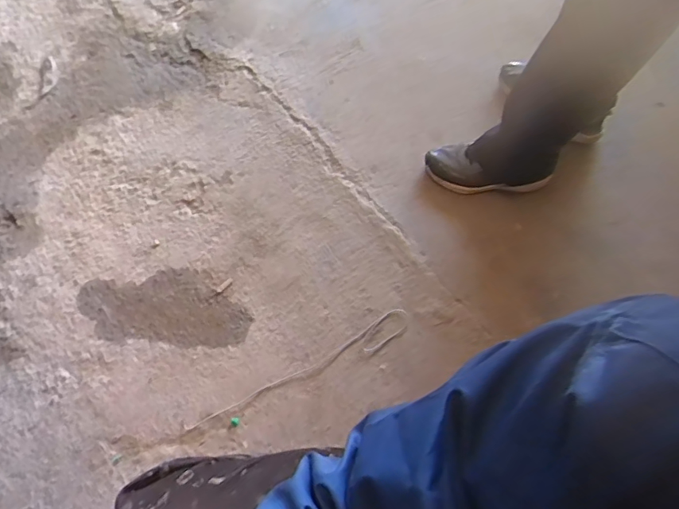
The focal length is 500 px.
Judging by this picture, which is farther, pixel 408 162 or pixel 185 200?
pixel 408 162

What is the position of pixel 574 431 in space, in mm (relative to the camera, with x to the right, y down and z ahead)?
(109, 82, 230)

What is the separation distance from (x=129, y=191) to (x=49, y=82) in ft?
1.193

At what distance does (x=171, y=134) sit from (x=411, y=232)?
1.916 ft

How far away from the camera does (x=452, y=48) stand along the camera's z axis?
1.278 m

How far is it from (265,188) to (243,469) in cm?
70.6

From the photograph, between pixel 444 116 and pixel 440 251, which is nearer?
pixel 440 251

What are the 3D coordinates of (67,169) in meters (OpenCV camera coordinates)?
(-0.589, -0.186, 1.075)

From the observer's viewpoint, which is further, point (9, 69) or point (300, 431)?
point (9, 69)

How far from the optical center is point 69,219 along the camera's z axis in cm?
102.3

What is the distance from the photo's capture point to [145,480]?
0.474 metres

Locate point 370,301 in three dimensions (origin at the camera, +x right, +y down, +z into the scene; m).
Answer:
(0.061, 0.094, 0.979)

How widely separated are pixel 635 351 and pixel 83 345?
3.047ft

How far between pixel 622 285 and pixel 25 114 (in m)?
1.480

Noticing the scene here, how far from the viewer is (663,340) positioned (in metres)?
0.225

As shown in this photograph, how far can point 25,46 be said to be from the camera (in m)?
1.191

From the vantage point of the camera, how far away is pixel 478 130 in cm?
129.7

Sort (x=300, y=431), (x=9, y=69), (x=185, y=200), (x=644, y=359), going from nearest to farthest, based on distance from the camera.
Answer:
(x=644, y=359) → (x=300, y=431) → (x=185, y=200) → (x=9, y=69)

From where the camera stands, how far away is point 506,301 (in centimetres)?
98.3

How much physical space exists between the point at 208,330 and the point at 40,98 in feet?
2.278

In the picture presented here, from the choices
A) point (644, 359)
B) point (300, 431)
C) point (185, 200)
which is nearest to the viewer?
point (644, 359)

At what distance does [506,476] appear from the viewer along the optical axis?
258 millimetres

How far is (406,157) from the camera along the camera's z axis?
1.219m
